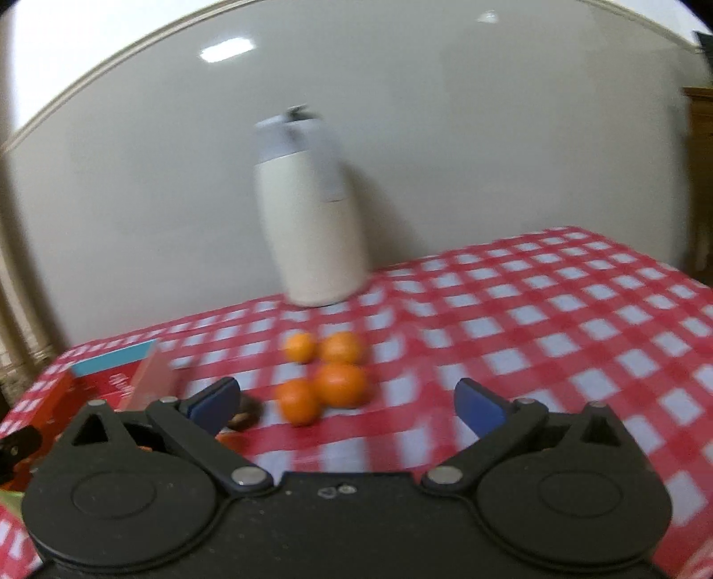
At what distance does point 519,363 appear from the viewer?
25.9cm

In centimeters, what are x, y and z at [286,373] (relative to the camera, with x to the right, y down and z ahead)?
(-6.4, 7.3, 33.5)

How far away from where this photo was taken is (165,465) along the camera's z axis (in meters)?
0.05

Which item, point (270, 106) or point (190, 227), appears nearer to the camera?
point (270, 106)

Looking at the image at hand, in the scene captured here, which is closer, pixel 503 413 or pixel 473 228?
pixel 503 413

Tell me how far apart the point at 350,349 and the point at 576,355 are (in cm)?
20.9

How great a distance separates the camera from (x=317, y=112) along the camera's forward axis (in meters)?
0.47

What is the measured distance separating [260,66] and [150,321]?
0.53 m

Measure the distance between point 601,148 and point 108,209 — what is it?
1.02 metres

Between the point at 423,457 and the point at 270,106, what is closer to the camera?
the point at 423,457

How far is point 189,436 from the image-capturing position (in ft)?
0.23

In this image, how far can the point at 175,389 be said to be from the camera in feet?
1.15

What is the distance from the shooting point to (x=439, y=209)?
54.6 centimetres

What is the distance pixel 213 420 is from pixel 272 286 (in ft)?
1.62

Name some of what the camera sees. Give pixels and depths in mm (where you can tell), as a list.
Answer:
- cream thermos jug (312, 232): 417 mm
- dark fruit (243, 414)
- checked cloth (557, 321): 295 mm

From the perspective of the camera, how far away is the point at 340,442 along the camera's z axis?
0.24 metres

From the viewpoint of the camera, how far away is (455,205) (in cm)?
54.4

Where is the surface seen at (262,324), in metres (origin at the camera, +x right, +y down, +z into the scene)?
(-0.119, 0.030, 0.455)
